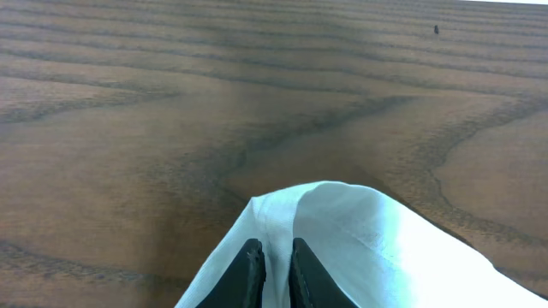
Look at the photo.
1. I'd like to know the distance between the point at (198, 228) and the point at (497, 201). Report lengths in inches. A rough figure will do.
Close to 5 in.
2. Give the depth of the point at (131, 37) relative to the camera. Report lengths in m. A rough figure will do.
I'd estimate 0.13 m.
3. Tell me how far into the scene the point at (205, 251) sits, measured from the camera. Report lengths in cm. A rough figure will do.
Estimated at 10 cm.
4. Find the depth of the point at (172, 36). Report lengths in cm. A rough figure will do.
Approximately 13 cm.
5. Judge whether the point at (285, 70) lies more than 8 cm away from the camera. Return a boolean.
true
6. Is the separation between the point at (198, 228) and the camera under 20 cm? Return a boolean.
true
